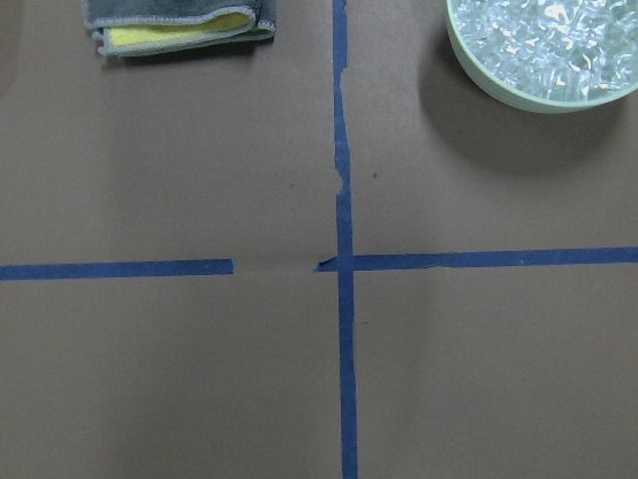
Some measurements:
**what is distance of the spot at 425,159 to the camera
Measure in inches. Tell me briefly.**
From where the picture was taken, the spot at 425,159 is about 13.7 in away.

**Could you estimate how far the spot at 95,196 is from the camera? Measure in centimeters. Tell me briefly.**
The spot at 95,196 is at a depth of 34.9 cm.

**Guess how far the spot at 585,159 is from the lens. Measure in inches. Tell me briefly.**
The distance from the camera to the spot at 585,159 is 13.6 in.

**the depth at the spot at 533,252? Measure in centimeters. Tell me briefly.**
The camera sees the spot at 533,252 at a depth of 33.9 cm.

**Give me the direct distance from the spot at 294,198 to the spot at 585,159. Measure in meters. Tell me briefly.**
From the spot at 294,198 to the spot at 585,159 it is 0.191 m.

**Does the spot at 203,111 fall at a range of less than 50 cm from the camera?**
Yes.

